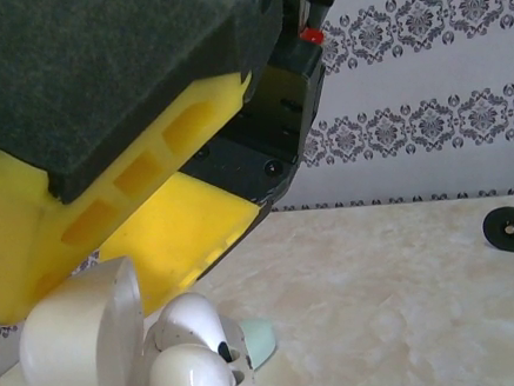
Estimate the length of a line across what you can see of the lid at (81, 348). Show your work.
Real size ≈ 1.9 cm
Edge pixels: (20, 339), (135, 356)
Apparent size = √((135 - 20)² + (356 - 339)²) = 116 px
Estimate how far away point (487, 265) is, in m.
0.430
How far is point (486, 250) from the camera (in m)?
0.452
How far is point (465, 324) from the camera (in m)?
0.372
